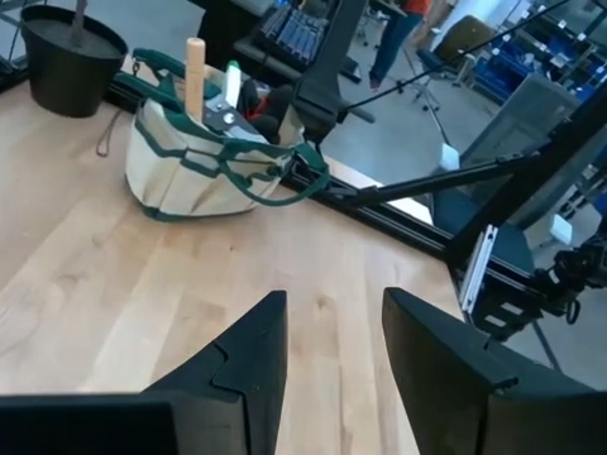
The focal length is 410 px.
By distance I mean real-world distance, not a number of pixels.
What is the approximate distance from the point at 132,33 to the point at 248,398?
3.08 metres

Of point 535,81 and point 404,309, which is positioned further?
point 535,81

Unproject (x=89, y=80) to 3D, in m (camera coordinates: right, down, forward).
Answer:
(-0.265, -0.182, 0.498)

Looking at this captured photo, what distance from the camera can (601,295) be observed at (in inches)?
137.93

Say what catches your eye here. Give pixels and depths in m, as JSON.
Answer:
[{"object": "pale wooden handle", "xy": [192, 73], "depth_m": 0.367}]

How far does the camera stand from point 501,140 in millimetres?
1766

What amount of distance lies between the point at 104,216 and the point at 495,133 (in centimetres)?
174.1

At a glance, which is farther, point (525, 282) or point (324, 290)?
point (525, 282)

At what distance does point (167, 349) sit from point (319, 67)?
42.5 centimetres

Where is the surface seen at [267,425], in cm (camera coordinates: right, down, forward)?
(-0.7, 3.7, 7.5)

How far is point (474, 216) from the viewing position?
27.73 inches

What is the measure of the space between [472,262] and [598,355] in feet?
8.88

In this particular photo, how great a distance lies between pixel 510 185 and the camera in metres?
0.66

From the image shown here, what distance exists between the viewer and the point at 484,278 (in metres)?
0.77

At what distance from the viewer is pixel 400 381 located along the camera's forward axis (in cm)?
9.3

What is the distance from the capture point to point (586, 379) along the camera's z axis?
2408 millimetres

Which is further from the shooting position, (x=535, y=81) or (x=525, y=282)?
(x=535, y=81)

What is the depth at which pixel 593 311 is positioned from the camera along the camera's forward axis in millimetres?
3177
